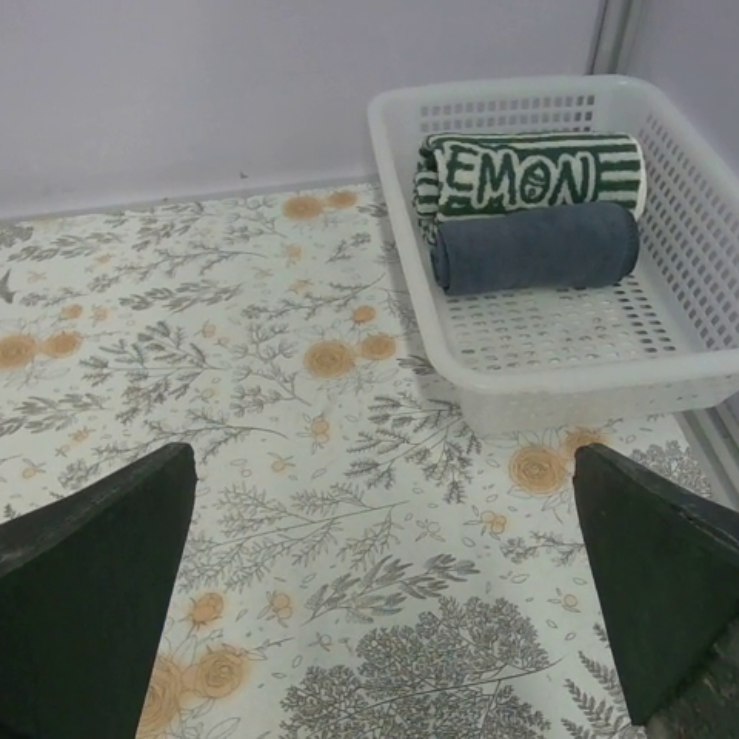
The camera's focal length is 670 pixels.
How big is the gap between the gripper tips and the towel near (x=550, y=247) in cm? A rough figure will do. Leave out the unit.
42

